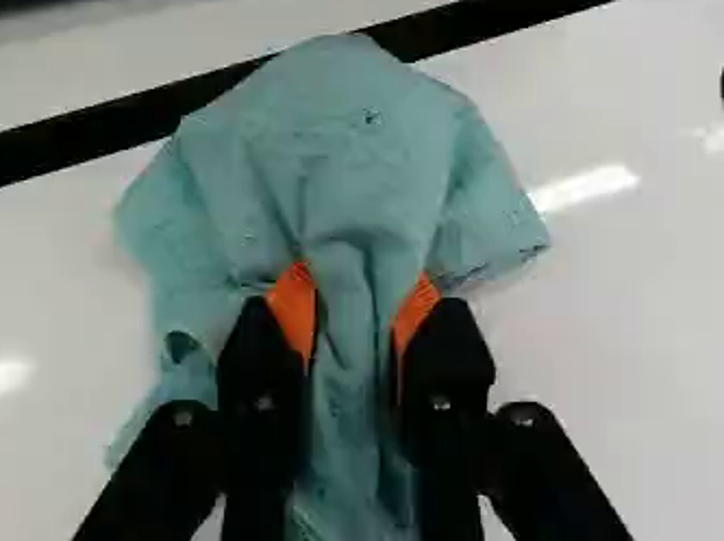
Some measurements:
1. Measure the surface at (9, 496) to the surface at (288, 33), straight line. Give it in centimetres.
approximately 22.4 centimetres
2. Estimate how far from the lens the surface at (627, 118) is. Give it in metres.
approximately 0.243 metres
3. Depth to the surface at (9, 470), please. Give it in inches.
approximately 7.5 inches
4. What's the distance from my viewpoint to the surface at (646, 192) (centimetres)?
approximately 23.1 centimetres
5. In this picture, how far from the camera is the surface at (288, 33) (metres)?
approximately 0.249 metres
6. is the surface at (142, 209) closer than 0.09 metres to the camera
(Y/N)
N
